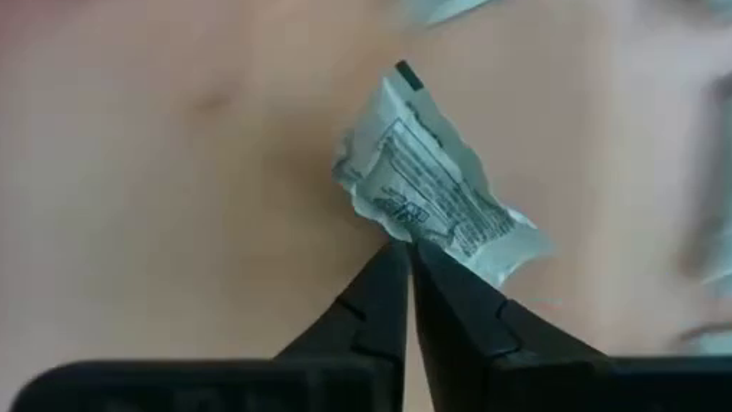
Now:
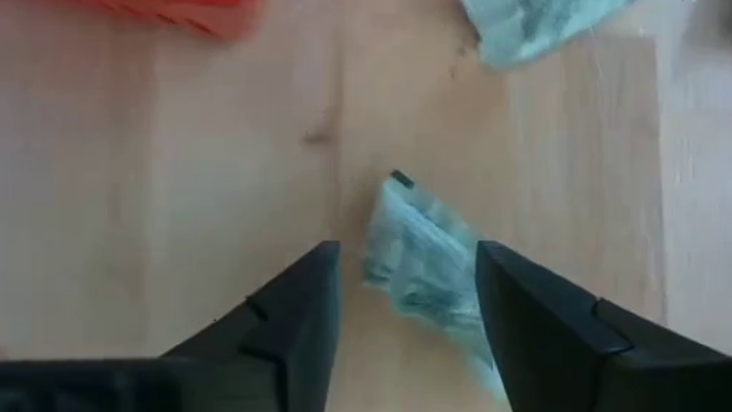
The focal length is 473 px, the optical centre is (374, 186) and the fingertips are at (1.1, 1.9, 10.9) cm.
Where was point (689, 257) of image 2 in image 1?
[621, 236]
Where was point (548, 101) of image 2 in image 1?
[482, 62]
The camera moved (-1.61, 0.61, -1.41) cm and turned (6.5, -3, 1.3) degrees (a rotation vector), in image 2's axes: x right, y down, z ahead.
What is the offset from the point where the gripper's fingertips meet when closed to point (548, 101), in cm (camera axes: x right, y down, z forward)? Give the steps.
In image 1: (482, 62)
Lens distortion: small
Corrected for the turn = (482, 62) rotated by (-6.5, 3, -1.3) degrees = (503, 114)
Disparity in x = 503 - 548 = -45 px
Pixels from centre = 503 - 374 = 129 px
Depth = (focal length * move right - pixels from centre * move ahead) / disparity = (473 * (-1.61) - 129 * (-1.41)) / (-45) = (-761.53 - (-181.89)) / (-45) = -579.64 / (-45) = 12.9 cm
Right of the camera = (x - centre x) * depth / focal length = (548 - 374) * 12.9 / 473 = 4.7 cm
Down from the camera = (y - centre y) * depth / focal length = (101 - 186) * 12.9 / 473 = -2.3 cm
From the fingertips = (right, down, depth) - fingertips = (4.7, -2.3, 12.9) - (1.1, 1.9, 10.9) = (3.6, -4.2, 2.0) cm
Would the fingertips close on that exact spot? no
